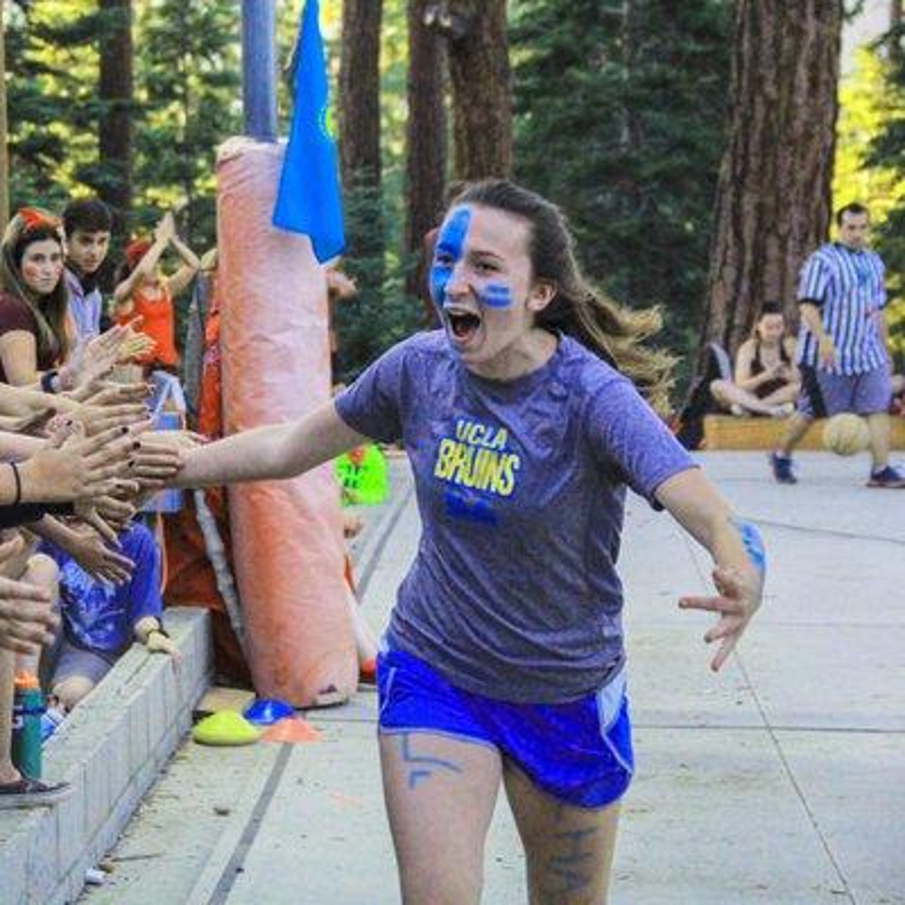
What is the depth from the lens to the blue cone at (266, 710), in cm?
817.2
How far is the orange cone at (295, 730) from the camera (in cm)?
793.0
